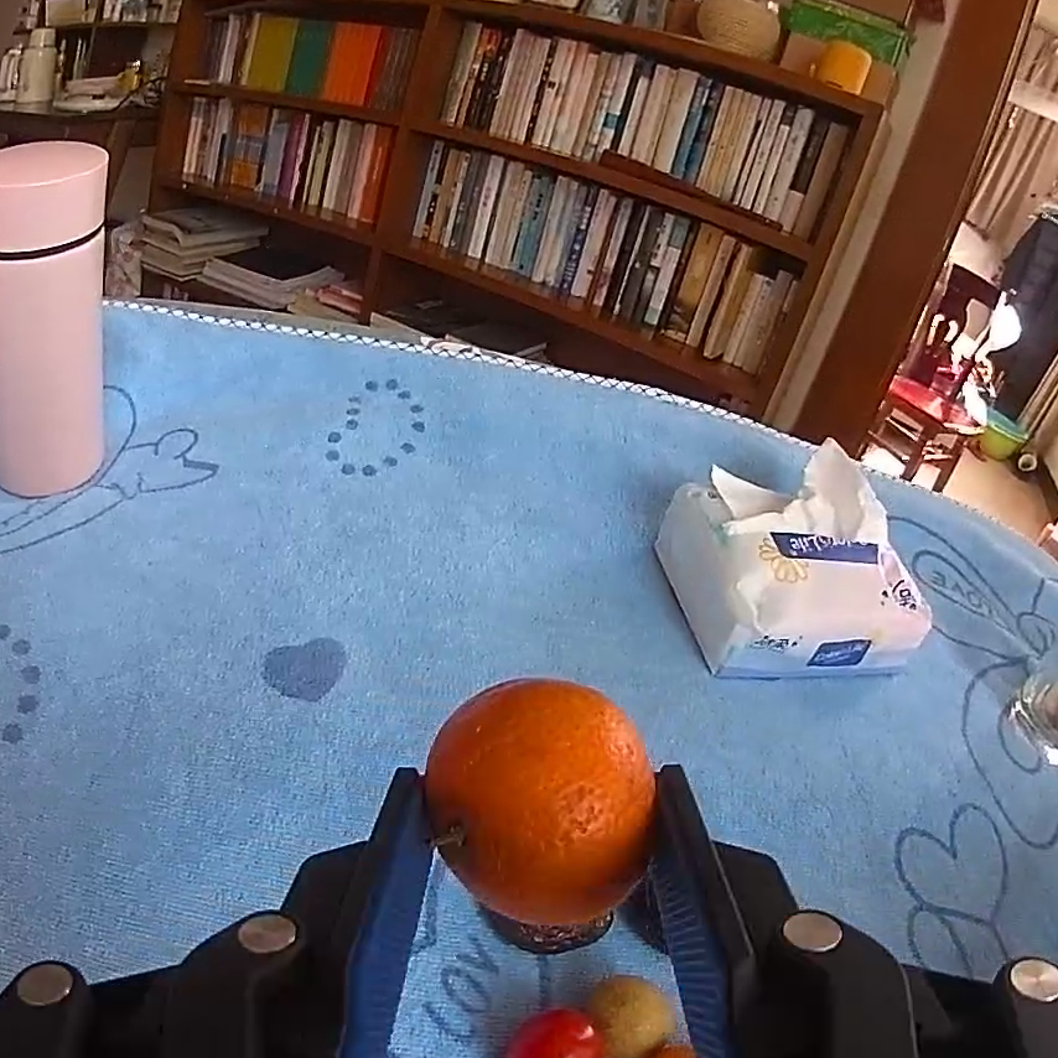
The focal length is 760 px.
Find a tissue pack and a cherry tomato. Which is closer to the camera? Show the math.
Tissue pack: pixel (783, 589), depth ≈ 32.8 cm
Cherry tomato: pixel (556, 1047), depth ≈ 17.8 cm
Compare the depths: 17.8 < 32.8
Answer: cherry tomato
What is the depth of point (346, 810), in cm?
23.8
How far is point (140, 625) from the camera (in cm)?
26.4
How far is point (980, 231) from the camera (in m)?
3.94
